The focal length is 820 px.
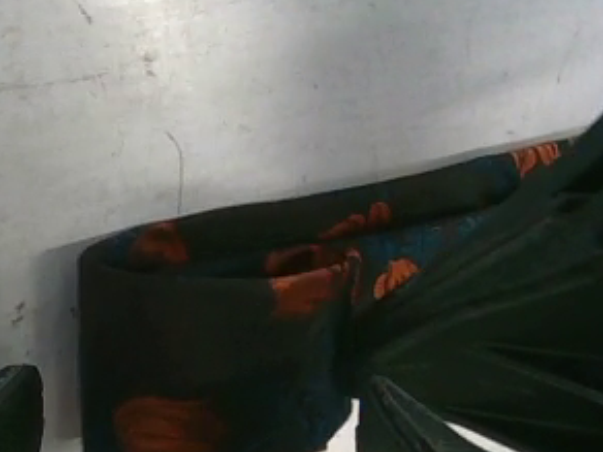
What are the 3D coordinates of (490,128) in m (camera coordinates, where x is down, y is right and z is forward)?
(-0.030, 0.059, 0.268)

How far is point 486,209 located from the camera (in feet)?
0.83

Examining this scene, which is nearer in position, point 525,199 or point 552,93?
point 525,199

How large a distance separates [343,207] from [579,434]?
8.1 centimetres

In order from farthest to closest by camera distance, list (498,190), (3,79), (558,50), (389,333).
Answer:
(558,50) > (498,190) > (389,333) > (3,79)

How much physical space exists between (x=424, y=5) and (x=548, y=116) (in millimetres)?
81

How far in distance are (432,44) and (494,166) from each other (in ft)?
0.15

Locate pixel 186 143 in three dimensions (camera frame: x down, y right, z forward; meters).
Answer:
(-0.018, -0.026, 0.180)

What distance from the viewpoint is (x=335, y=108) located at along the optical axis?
0.21 m

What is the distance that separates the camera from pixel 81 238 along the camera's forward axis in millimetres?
163

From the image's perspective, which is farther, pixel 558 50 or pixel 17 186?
pixel 558 50

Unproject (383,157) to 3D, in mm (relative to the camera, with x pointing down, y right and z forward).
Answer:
(-18, 22, 231)

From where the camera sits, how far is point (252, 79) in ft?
0.63

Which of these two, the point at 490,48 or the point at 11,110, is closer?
the point at 11,110

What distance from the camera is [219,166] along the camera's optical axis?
188 mm

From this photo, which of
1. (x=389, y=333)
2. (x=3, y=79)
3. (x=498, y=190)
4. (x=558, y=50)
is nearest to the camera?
(x=3, y=79)

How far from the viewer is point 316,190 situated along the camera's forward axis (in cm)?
21.3

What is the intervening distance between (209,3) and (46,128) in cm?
4.9

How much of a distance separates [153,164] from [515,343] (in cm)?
8.2

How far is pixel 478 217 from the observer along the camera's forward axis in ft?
0.81

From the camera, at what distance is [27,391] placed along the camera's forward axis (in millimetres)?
135

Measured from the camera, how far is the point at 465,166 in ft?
0.83

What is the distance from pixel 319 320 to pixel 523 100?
0.503ft
